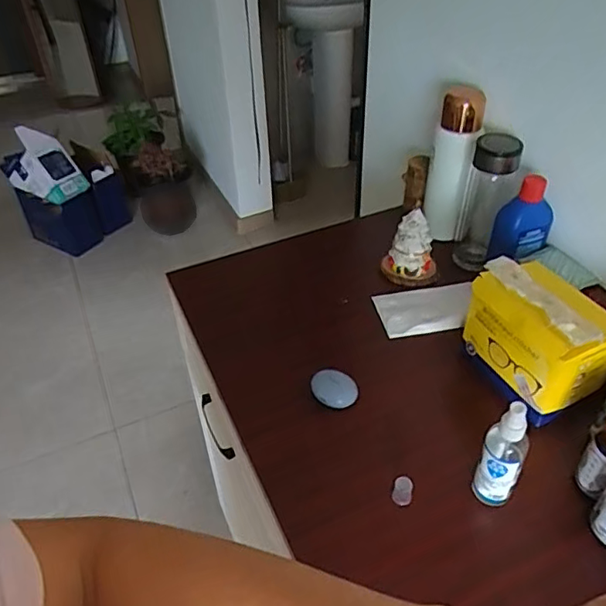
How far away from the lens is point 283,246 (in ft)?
2.960

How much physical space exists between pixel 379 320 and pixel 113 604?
575mm

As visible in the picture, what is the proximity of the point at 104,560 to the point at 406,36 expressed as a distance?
1.157 metres

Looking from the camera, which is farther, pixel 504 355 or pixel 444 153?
pixel 444 153

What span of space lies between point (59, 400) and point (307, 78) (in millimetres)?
1905

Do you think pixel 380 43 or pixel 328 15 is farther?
pixel 328 15

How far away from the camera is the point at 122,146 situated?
7.287 feet

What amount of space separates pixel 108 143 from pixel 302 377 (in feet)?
6.128

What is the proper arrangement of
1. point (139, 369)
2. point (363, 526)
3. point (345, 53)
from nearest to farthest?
point (363, 526) → point (139, 369) → point (345, 53)

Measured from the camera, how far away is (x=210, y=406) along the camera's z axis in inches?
31.25

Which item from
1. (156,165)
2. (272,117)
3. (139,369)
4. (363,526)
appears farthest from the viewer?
(272,117)

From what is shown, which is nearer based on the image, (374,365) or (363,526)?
(363,526)

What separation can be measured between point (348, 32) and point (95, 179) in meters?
1.390

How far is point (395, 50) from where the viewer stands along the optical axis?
1.161 meters

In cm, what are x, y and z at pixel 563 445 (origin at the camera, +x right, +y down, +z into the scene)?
(29.6, 16.2, 62.2)

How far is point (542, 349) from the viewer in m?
0.591

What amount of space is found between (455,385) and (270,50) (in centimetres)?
215.2

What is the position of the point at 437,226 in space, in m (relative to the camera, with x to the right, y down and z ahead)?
(0.227, -0.129, 0.922)

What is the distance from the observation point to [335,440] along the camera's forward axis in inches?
24.83

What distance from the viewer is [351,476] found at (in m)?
0.601

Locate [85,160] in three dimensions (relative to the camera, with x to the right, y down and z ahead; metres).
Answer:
(-0.846, -0.555, 2.129)

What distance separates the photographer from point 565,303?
2.012 feet

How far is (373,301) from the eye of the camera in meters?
0.813
